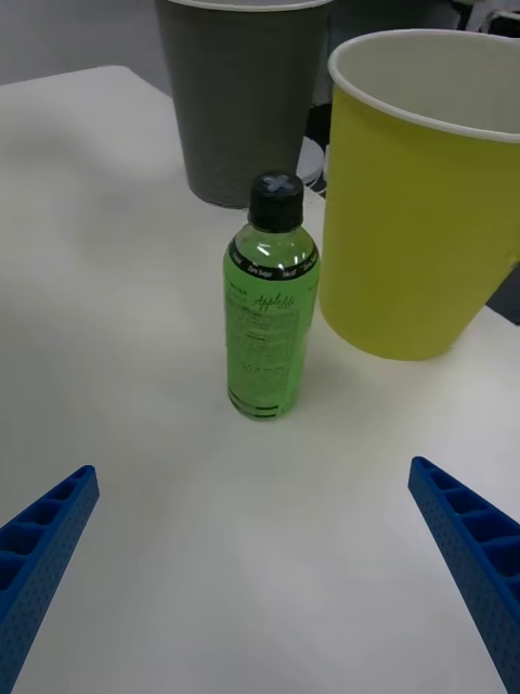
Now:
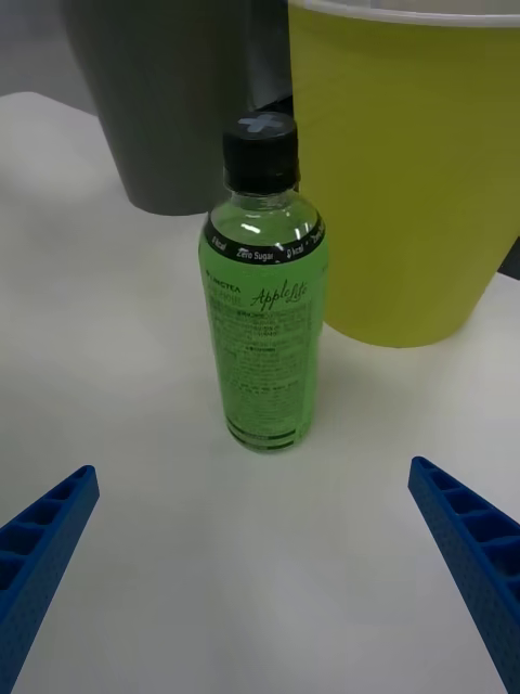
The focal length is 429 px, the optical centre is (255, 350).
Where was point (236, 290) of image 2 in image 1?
[244, 293]
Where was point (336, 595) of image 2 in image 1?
[279, 531]
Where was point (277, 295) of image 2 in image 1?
[272, 302]
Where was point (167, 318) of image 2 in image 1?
[200, 297]
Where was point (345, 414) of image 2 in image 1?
[324, 403]
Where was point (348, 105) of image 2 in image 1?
[362, 163]
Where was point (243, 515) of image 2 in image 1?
[224, 461]
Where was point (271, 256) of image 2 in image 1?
[270, 274]
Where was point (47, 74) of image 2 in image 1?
[139, 40]
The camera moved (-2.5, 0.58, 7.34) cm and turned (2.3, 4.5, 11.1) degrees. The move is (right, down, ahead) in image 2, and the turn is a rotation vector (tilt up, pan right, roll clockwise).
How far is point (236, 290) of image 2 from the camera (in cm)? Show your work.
Match in image 1: (244, 293)
Lens distortion: small
Without the rotation = (244, 293) rotated by (-2.3, -4.5, -11.1) degrees = (201, 316)
Parallax in x = 201 - 236 = -35 px
Pixels from centre = 201 - 255 = -54 px
Depth = (focal length * move right - pixels from centre * move ahead) / parallax = (429 * (-2.5) - (-54) * 7.34) / (-35) = (-1072.5 - (-396.36)) / (-35) = -676.14 / (-35) = 19.3 cm
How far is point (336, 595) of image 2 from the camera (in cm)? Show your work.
Match in image 1: (279, 531)
Lens distortion: small
Without the rotation = (279, 531) rotated by (-2.3, -4.5, -11.1) degrees = (282, 546)
Parallax in x = 282 - 336 = -54 px
Pixels from centre = 282 - 255 = 27 px
Depth = (focal length * move right - pixels from centre * move ahead) / parallax = (429 * (-2.5) - 27 * 7.34) / (-54) = (-1072.5 - 198.18) / (-54) = -1270.68 / (-54) = 23.5 cm
